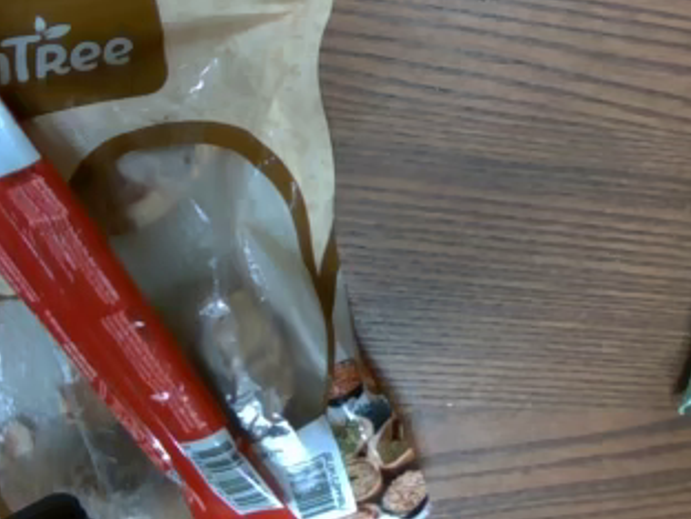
Checking the surface at (304,196) against the surface at (118,49), the one with less depth is the surface at (118,49).
The photo places the surface at (69,364) at a depth of 23 centimeters.
From the viewpoint of this photo, the surface at (244,112) is 20 centimeters away.
